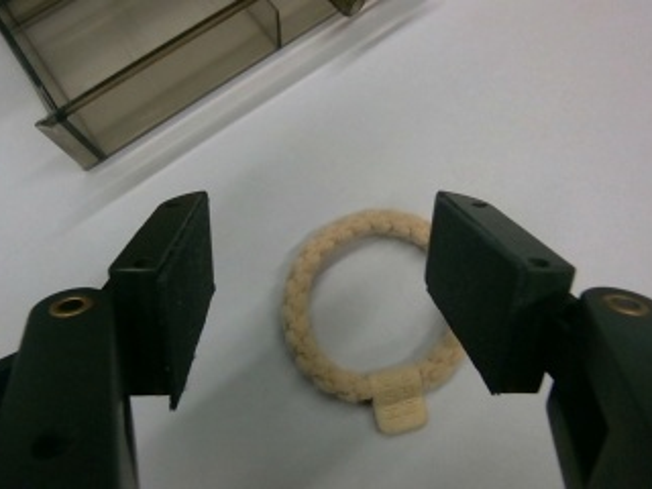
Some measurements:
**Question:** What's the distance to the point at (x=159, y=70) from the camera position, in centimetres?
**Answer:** 12.5

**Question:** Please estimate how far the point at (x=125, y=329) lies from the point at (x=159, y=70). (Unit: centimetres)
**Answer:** 8.6

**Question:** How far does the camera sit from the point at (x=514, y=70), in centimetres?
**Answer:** 15.8

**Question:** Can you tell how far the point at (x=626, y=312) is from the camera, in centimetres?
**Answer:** 7.0

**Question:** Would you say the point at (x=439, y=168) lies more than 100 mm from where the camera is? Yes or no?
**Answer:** yes

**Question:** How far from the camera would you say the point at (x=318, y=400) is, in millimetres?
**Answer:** 127

